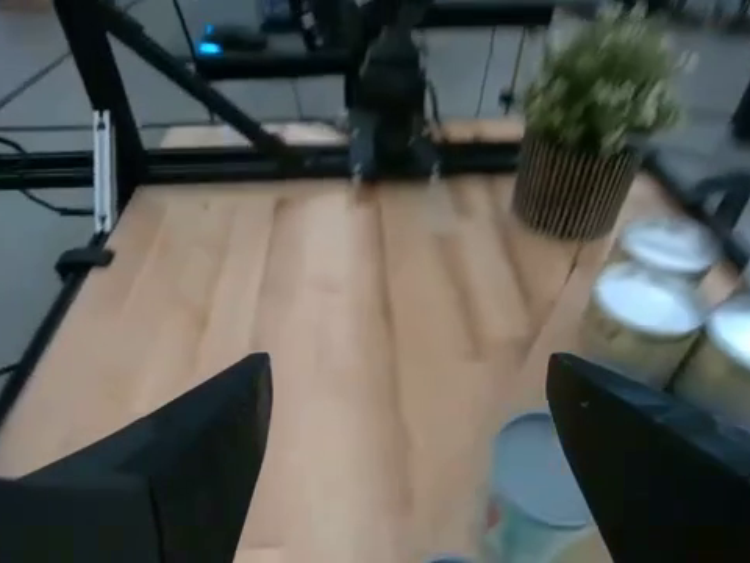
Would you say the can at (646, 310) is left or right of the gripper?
right

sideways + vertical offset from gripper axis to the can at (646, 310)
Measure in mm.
161 to the right; 69 down

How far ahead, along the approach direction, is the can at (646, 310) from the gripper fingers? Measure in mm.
191

